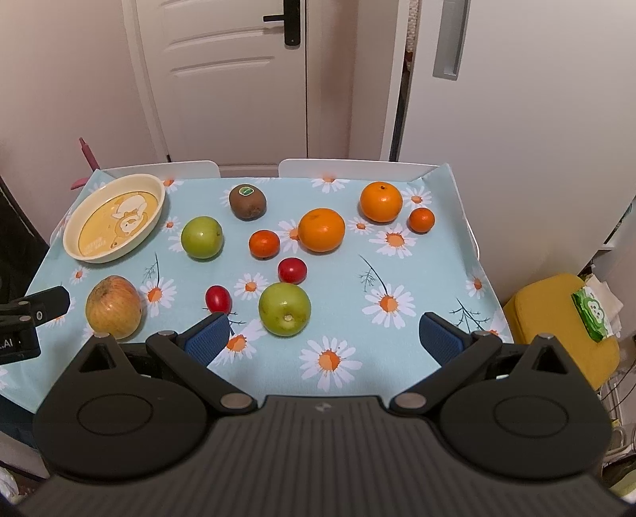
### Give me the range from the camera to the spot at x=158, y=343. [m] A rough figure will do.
Close to 0.08 metres.

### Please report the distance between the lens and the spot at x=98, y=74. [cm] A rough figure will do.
Around 79 centimetres.

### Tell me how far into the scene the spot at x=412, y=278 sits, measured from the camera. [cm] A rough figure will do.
I'd say 35 centimetres.

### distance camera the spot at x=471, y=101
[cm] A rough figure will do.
The depth is 44 centimetres.

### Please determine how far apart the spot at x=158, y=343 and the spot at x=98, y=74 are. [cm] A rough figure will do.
Around 133 centimetres, point to point.

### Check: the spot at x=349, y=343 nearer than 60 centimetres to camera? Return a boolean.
true

